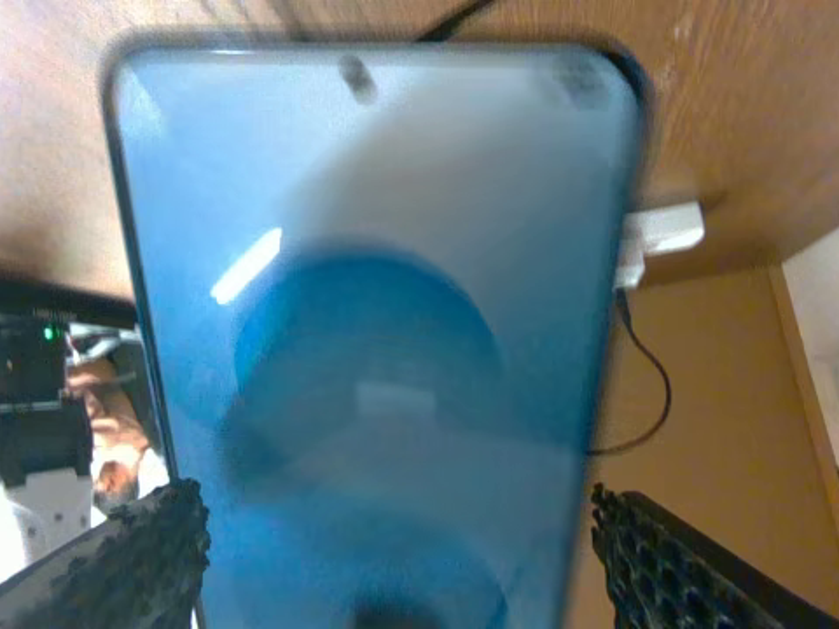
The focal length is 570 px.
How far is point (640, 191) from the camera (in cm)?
43.4
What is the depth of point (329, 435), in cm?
9.6
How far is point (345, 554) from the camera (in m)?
0.11
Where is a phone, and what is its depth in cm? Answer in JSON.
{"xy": [374, 189], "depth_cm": 8.1}
